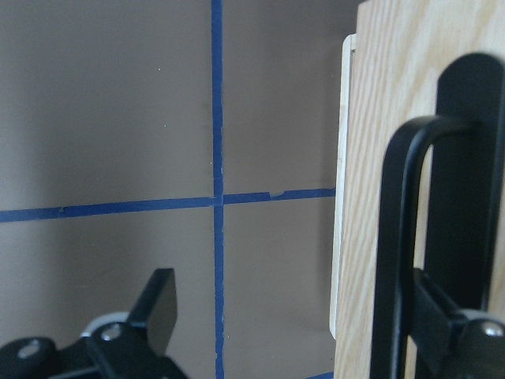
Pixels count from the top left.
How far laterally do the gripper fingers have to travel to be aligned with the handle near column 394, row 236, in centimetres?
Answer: 3.7 centimetres right.
